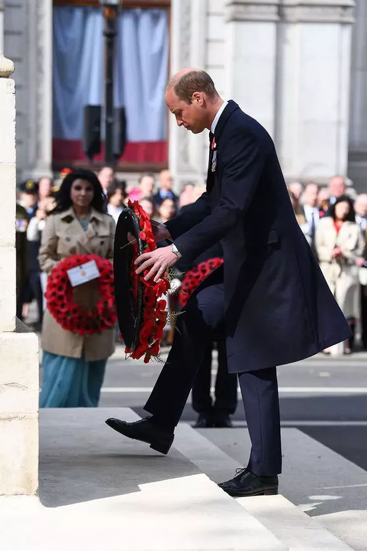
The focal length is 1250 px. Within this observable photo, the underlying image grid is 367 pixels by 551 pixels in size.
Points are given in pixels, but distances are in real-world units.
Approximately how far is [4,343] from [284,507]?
147cm

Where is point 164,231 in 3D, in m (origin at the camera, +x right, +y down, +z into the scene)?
(-0.09, -0.21, 5.97)

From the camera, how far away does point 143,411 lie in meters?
9.66

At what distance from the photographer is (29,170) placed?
20.7 metres

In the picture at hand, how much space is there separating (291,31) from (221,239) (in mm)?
15954

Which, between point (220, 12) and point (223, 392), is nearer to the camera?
point (223, 392)

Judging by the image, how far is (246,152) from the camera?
5.51 m

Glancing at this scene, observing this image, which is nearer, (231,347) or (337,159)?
(231,347)

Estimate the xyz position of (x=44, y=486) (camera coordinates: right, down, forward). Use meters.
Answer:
(-0.59, 0.89, 5.25)

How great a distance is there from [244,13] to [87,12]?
2.77 m

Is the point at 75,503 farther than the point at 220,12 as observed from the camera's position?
No

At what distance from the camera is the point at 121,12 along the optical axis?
21438 millimetres

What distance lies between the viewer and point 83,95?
2153 centimetres

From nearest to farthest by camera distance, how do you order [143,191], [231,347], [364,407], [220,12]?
[231,347]
[364,407]
[143,191]
[220,12]

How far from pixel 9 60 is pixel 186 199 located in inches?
394

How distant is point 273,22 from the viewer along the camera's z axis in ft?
68.1

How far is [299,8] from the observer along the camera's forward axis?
68.2 feet

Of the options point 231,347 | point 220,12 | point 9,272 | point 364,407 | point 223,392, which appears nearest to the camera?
point 9,272

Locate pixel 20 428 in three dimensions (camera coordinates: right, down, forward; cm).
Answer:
(-63, 59, 480)

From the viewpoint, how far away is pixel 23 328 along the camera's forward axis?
5137 mm

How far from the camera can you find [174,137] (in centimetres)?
2162

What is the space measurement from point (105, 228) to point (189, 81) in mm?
3731

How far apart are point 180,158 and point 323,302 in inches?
621
